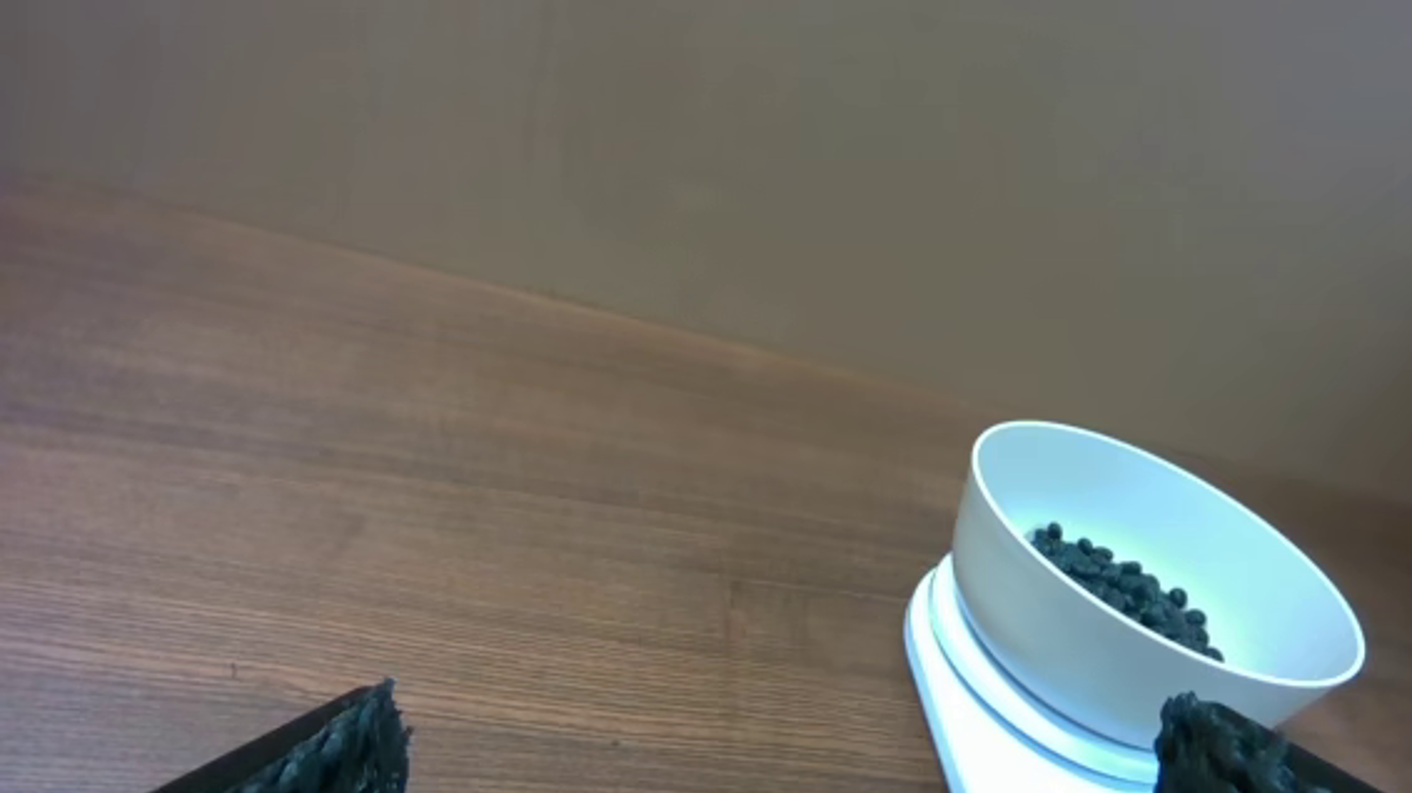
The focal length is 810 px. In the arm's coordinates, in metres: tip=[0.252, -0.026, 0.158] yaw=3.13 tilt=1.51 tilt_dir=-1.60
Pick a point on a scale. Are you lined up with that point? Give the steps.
Scale: at (1051, 786)
Where the gripper would land if lowered straight down: below the picture
Gap right in the picture ≈ 0.145 m
Gap up in the picture ≈ 0.136 m
Picture right, in the arm's axes = (cos(yaw), sin(yaw)) = (cos(3.13), sin(3.13)) = (-1.000, 0.012)
Picture up, in the arm's axes = (-sin(yaw), cos(yaw)) = (-0.012, -1.000)
Move = gap right × picture right + gap up × picture up = 0.145 × (-1.000, 0.012) + 0.136 × (-0.012, -1.000) = (-0.147, -0.134) m
Target = tip + move = (0.252, -0.026) + (-0.147, -0.134) = (0.105, -0.160) m
Distance to move = √((-0.147)² + (-0.134)²) = 0.199 m
Lined up (within 0.02 m)? 0.199 ≥ 0.02, so no
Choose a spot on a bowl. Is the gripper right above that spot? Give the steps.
Bowl: at (1061, 475)
Where the gripper would land if lowered straight down: below the picture
Gap right in the picture ≈ 0.166 m
Gap up in the picture ≈ 0.282 m
Picture right, in the arm's axes = (cos(yaw), sin(yaw)) = (cos(3.13), sin(3.13)) = (-1.000, 0.012)
Picture up, in the arm's axes = (-sin(yaw), cos(yaw)) = (-0.012, -1.000)
Move = gap right × picture right + gap up × picture up = 0.166 × (-1.000, 0.012) + 0.282 × (-0.012, -1.000) = (-0.169, -0.280) m
Target = tip + move = (0.252, -0.026) + (-0.169, -0.280) = (0.083, -0.306) m
Distance to move = √((-0.169)² + (-0.280)²) = 0.327 m
Lined up (within 0.02 m)? 0.327 ≥ 0.02, so no
